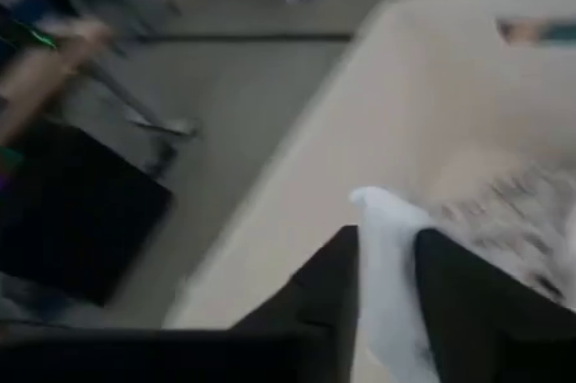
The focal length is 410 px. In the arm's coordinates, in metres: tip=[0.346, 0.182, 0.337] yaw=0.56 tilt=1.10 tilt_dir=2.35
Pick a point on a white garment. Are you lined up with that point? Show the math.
White garment: at (385, 275)
Spot straight below the gripper: (388, 247)
Offset right in the picture ≈ -0.003 m
Offset up in the picture ≈ -0.005 m
Picture right, in the arm's axes = (cos(yaw), sin(yaw)) = (cos(0.56), sin(0.56)) = (0.847, 0.531)
Picture up, in the arm's axes = (-sin(yaw), cos(yaw)) = (-0.531, 0.847)
Move = offset right · picture right + offset up · picture up = -0.003 · (0.847, 0.531) + (-0.005) · (-0.531, 0.847) = (0.000, -0.006) m
New position = tip + move = (0.346, 0.182) + (0.000, -0.006) = (0.346, 0.176) m
Distance to move = √(0.000² + (-0.006)²) = 0.006 m
Lined up (within 0.02 m)? 0.006 < 0.02, so yes
